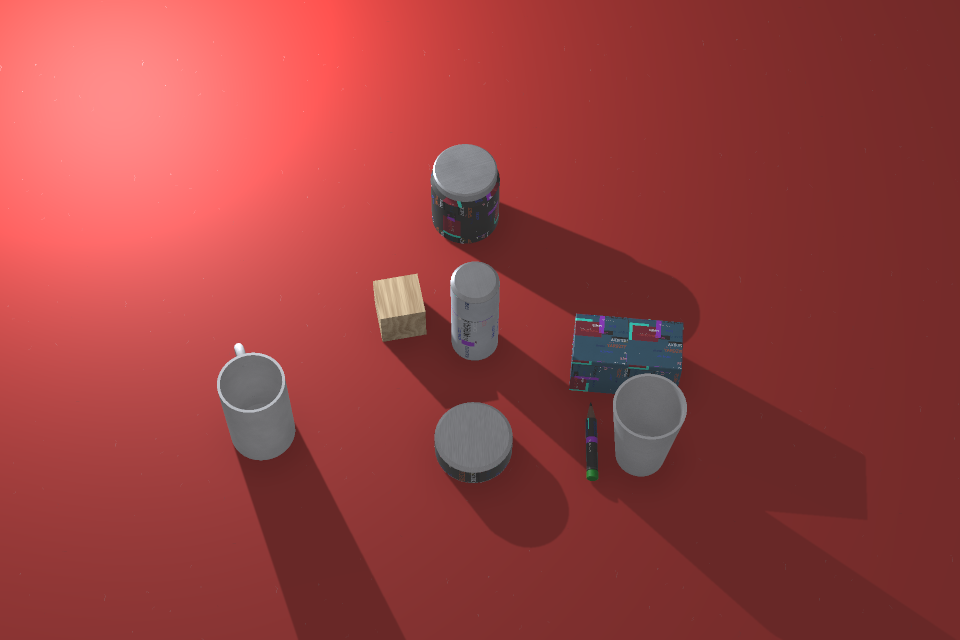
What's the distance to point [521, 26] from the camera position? Approx. 2.08 meters
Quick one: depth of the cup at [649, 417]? Approx. 1.75 meters
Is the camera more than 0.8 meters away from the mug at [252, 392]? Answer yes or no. Yes
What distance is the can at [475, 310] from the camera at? Approx. 1.73 meters
